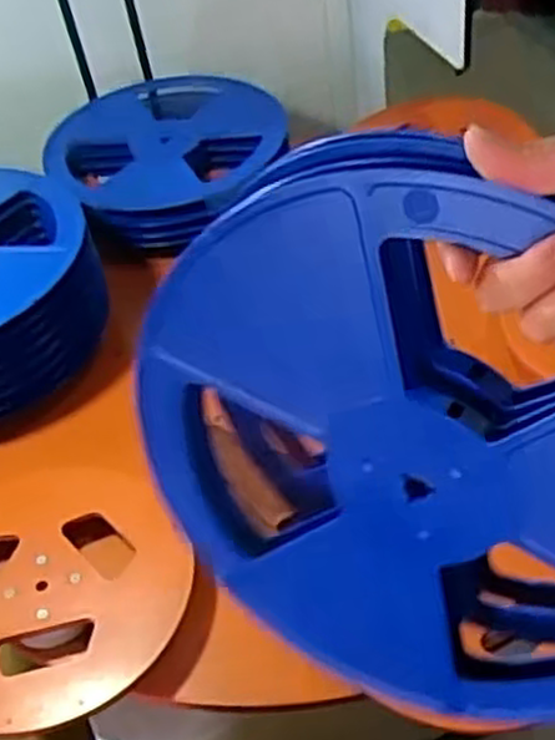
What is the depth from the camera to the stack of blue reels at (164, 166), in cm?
121.0
